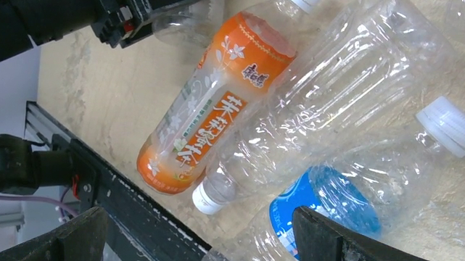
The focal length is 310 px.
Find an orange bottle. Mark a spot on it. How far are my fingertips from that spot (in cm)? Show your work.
Where the fingertips would meet: at (199, 211), depth ~ 15.0 cm
Orange bottle: at (251, 52), depth ~ 21.9 cm
Forward = object depth - fingertip depth = 21.9 - 15.0 = 6.9 cm
Right of the fingertips ~ 3.6 cm
Down from the fingertips ~ -10.4 cm
Distance = sqrt(forward**2 + right**2 + down**2) = sqrt(6.9**2 + 3.6**2 + (-10.4)**2) = 13.0 cm
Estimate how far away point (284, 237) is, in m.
0.202
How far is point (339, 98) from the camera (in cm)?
18.3
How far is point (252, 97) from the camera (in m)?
0.240
